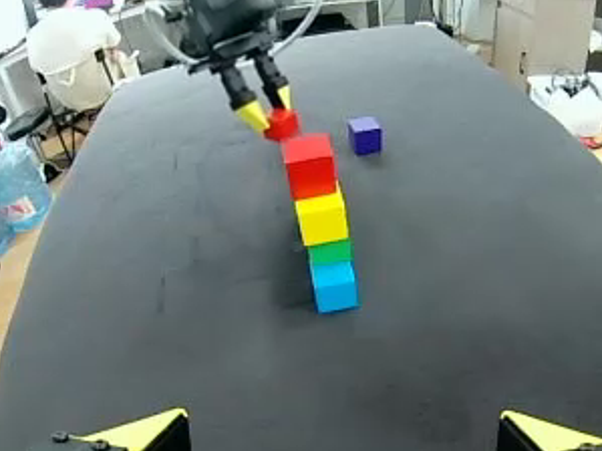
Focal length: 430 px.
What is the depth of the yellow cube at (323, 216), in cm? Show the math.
Physical span ≈ 3.1 cm
Edges: (298, 223), (345, 212)
Span in the image = sqrt((345 - 298)^2 + (223 - 212)^2) = 48 px
Depth = focal length * physical span / span in the image = 430 * 3.1 / 48 = 27.8 cm
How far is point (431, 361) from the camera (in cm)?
28.9
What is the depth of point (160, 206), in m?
0.437
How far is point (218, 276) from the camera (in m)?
0.360
